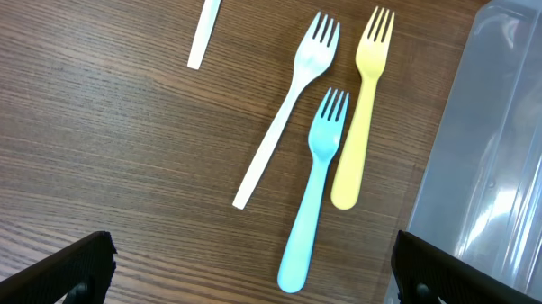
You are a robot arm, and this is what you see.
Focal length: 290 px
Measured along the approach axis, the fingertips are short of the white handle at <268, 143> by thirteen centimetres.
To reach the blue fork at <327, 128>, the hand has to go right.
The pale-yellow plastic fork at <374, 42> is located twenty centimetres from the end effector's fingertips.
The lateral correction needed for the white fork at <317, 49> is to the right.
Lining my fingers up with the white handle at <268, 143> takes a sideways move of one centimetre to the right.
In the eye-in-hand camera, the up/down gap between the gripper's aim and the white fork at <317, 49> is four centimetres up.
